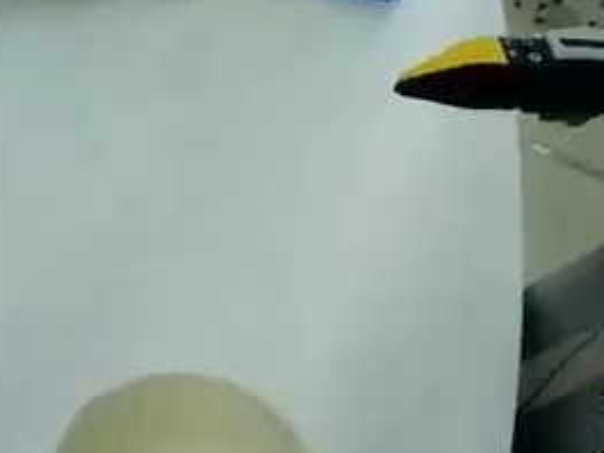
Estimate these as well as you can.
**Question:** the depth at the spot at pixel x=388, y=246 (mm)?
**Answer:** 315 mm

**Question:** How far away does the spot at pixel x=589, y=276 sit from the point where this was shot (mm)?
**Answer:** 270 mm

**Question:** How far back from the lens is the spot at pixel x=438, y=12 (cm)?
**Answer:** 65.5 cm

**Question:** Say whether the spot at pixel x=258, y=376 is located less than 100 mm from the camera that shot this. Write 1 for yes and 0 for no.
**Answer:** 0

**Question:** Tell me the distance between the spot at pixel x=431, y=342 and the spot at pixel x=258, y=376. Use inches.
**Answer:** 4.0 in

